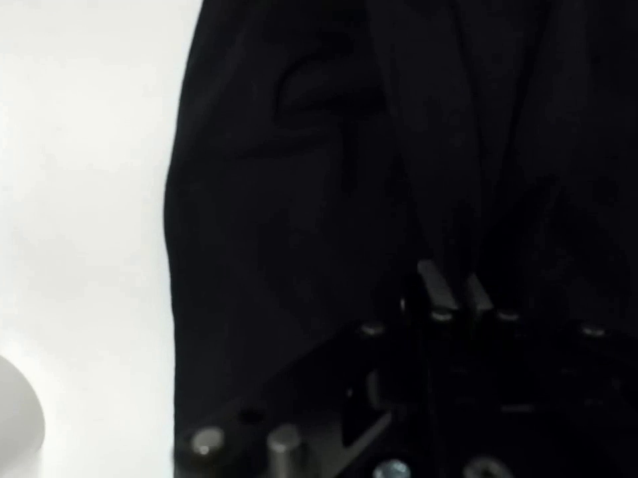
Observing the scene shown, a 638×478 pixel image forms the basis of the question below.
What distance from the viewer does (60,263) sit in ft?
0.910

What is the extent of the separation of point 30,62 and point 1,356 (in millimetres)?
180

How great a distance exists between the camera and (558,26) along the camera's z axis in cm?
15.5

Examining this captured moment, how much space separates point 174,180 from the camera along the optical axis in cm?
21.8

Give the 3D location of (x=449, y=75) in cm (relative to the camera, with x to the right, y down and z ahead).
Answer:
(4.4, -5.6, 16.3)

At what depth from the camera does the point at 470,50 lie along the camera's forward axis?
16.3 centimetres

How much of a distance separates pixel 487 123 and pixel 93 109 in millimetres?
183

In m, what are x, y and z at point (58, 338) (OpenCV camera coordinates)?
(-0.151, 0.058, 0.295)

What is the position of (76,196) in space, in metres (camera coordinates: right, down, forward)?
(-0.124, -0.022, 0.260)

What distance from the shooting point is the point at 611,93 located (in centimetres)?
15.7

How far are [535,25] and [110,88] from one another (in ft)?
0.608

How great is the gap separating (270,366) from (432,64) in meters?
0.145

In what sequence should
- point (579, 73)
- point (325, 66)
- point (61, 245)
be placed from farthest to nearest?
point (61, 245) > point (325, 66) > point (579, 73)

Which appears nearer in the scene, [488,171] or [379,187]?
[488,171]

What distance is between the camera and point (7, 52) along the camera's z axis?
251 mm

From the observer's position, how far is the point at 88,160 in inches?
9.88

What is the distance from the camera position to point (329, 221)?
200 mm

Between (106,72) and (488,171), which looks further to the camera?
(106,72)

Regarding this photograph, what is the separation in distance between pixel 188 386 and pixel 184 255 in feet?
0.224

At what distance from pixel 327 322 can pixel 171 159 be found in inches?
3.84

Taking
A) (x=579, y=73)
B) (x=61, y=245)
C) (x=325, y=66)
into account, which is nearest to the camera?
(x=579, y=73)

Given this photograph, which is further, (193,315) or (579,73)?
(193,315)

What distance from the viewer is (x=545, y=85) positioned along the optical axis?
160 millimetres
